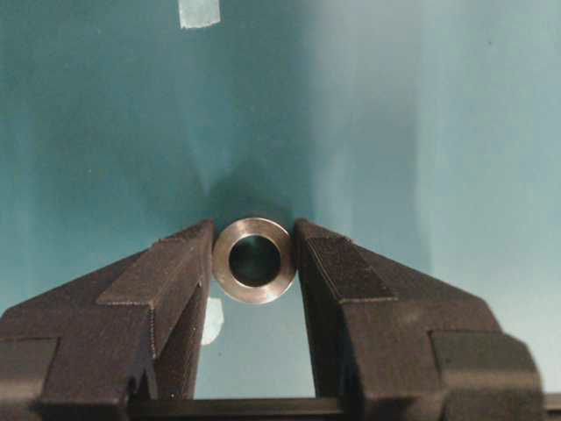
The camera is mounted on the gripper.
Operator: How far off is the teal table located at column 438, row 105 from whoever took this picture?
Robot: 148 mm
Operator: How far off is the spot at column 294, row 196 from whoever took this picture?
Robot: 150 mm
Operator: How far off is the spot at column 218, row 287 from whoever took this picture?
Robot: 155 mm
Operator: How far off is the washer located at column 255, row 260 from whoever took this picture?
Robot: 168 mm
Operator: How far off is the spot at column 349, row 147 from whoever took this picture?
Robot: 150 mm
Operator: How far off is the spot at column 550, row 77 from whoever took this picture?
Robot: 148 mm
